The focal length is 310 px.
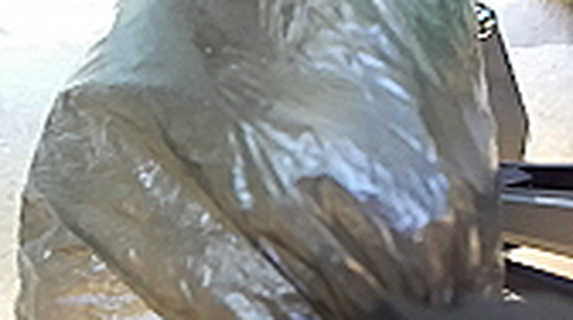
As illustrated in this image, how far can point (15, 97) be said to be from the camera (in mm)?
596

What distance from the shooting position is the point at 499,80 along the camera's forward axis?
0.52 m

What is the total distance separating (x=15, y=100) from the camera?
0.60 m

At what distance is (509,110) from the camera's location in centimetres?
51.3

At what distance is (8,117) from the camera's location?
58.7cm

